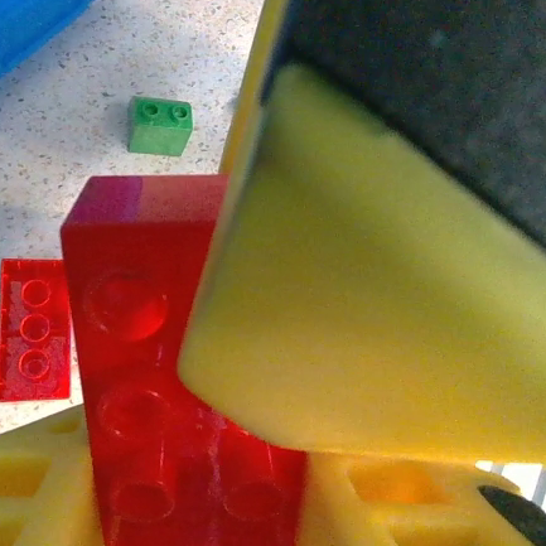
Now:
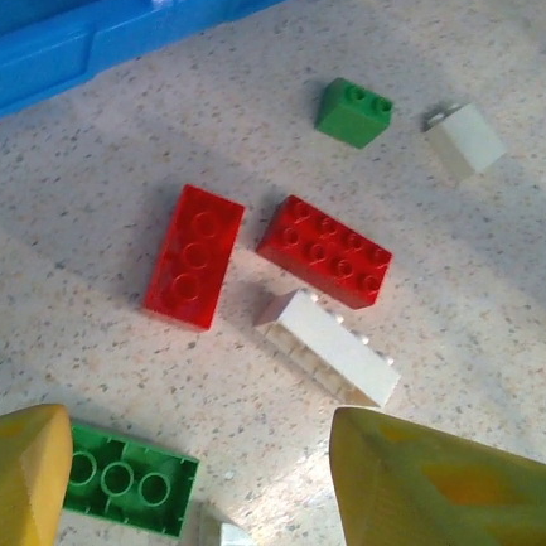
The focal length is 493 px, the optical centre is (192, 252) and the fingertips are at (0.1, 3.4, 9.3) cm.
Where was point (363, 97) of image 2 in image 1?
[157, 111]
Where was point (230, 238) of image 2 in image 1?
[64, 298]
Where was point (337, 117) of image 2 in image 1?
[142, 136]
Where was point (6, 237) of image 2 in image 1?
out of view
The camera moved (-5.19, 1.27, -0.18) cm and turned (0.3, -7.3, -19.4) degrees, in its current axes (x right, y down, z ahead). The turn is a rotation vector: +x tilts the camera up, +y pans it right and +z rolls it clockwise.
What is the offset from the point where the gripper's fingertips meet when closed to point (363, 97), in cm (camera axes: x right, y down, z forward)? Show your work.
Match in image 1: (157, 111)
Lens distortion: small
With the camera's turn undone = (157, 111) rotated by (-0.3, 7.3, 19.4) degrees = (267, 120)
Disparity in x = 267 − 363 = -96 px
Pixels from centre = 267 − 192 = 75 px
Depth = (focal length × move right − pixels from centre × move ahead) ÷ disparity = (493 × (-5.19) − 75 × (-0.18)) ÷ (-96) = (-2558.67 − (-13.5)) ÷ (-96) = -2545.17 ÷ (-96) = 26.5 cm
Right of the camera = (x − centre x) × depth ÷ focal length = (363 − 192) × 26.5 ÷ 493 = 9.2 cm
Down from the camera = (y − centre y) × depth ÷ focal length = (97 − 252) × 26.5 ÷ 493 = -8.3 cm
From the fingertips = (right, down, depth) − fingertips = (9.2, -8.3, 26.5) − (0.1, 3.4, 9.3) = (9.1, -11.7, 17.2) cm
Would the fingertips close on that exact spot? no
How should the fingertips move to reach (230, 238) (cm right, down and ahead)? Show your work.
Match in image 1: (64, 298)
Lens distortion: small
With the camera's turn undone = (64, 298) rotated by (-0.3, 7.3, 19.4) degrees = (120, 266)
Disparity in x = 120 − 230 = -110 px
Pixels from centre = 120 − 192 = -72 px
Depth = (focal length × move right − pixels from centre × move ahead) ÷ disparity = (493 × (-5.19) − (-72) × (-0.18)) ÷ (-110) = (-2558.67 − 12.96) ÷ (-110) = -2571.63 ÷ (-110) = 23.4 cm
Right of the camera = (x − centre x) × depth ÷ focal length = (230 − 192) × 23.4 ÷ 493 = 1.8 cm
Down from the camera = (y − centre y) × depth ÷ focal length = (238 − 252) × 23.4 ÷ 493 = -0.7 cm
From the fingertips = (right, down, depth) − fingertips = (1.8, -0.7, 23.4) − (0.1, 3.4, 9.3) = (1.7, -4.1, 14.1) cm
Would the fingertips close on that exact spot? no
